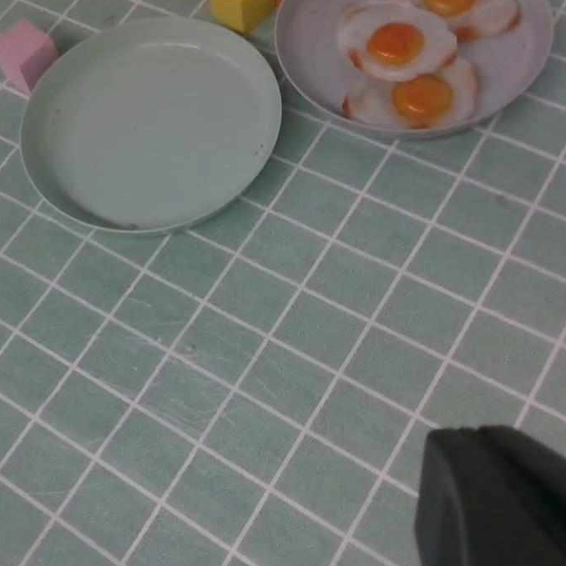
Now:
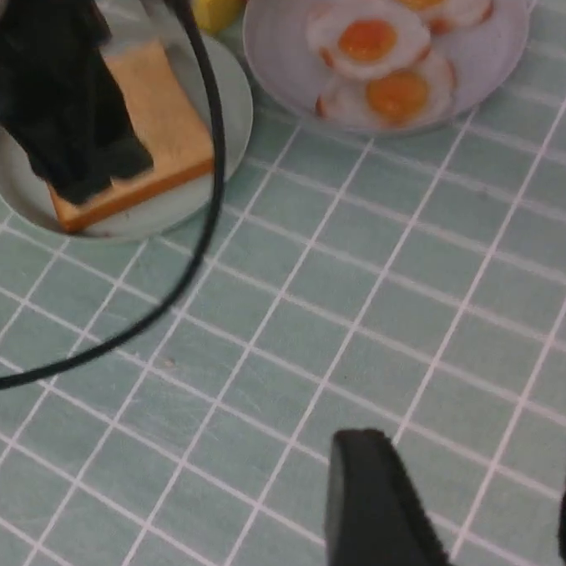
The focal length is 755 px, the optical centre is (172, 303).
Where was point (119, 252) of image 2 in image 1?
[147, 243]
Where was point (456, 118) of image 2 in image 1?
[478, 123]
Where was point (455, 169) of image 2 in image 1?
[474, 174]
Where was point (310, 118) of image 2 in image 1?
[336, 117]
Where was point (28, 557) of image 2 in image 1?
[45, 527]
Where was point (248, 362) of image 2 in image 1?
[266, 351]
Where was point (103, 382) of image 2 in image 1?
[125, 364]
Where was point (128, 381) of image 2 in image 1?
[150, 364]
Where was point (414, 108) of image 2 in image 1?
[438, 114]
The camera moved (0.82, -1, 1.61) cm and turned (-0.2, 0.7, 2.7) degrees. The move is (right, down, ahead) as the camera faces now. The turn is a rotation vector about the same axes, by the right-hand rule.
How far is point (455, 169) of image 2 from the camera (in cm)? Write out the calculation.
In image 1: (474, 174)
Lens distortion: small
Corrected for the turn = (474, 174) rotated by (0.2, -0.7, -2.7) degrees = (457, 158)
Disparity in y = 158 - 169 = -11 px
Pixels from centre = 158 - 303 = -145 px
Depth = (focal length * move down - pixels from centre * move ahead) / disparity = (755 * (-1) - (-145) * 1.61) / (-11) = (-755 - (-233.45)) / (-11) = -521.55 / (-11) = 47.4 cm
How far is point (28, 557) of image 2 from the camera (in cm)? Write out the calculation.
In image 1: (45, 527)
Lens distortion: small
Corrected for the turn = (45, 527) rotated by (0.2, -0.7, -2.7) degrees = (46, 531)
Disparity in y = 531 - 557 = -26 px
Pixels from centre = 531 - 303 = 228 px
Depth = (focal length * move down - pixels from centre * move ahead) / disparity = (755 * (-1) - 228 * 1.61) / (-26) = (-755 - 367.08) / (-26) = -1122.08 / (-26) = 43.2 cm
